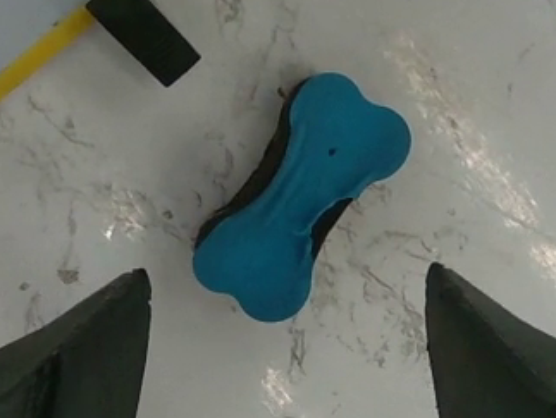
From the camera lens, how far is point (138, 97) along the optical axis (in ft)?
0.683

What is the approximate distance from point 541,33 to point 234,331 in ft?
0.452

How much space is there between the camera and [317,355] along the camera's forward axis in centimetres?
22.5

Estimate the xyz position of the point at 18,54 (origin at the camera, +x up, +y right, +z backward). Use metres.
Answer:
(0.040, -0.067, -0.175)

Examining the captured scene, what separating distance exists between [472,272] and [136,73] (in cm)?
12.6

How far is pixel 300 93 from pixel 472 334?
10.0 centimetres

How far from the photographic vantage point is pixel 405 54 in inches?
8.30

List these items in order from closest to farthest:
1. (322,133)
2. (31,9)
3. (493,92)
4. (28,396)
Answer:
(28,396) → (31,9) → (322,133) → (493,92)

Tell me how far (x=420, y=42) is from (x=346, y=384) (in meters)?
0.115

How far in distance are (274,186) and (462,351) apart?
0.292 ft

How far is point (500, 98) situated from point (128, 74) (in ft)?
0.386

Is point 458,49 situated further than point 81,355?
Yes

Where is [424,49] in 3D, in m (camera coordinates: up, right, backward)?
(0.050, 0.046, -0.211)

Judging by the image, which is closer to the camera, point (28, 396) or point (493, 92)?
point (28, 396)

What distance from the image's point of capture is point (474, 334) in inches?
4.33

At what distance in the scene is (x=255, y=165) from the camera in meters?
0.214

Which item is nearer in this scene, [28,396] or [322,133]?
[28,396]

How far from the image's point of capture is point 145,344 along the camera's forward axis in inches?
5.65

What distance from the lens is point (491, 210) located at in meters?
0.221

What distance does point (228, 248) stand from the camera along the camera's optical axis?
0.641 ft

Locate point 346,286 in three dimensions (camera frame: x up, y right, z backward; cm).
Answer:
(-2.5, 2.3, -22.2)

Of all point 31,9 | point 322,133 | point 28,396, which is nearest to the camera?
point 28,396

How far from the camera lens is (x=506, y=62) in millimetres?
213
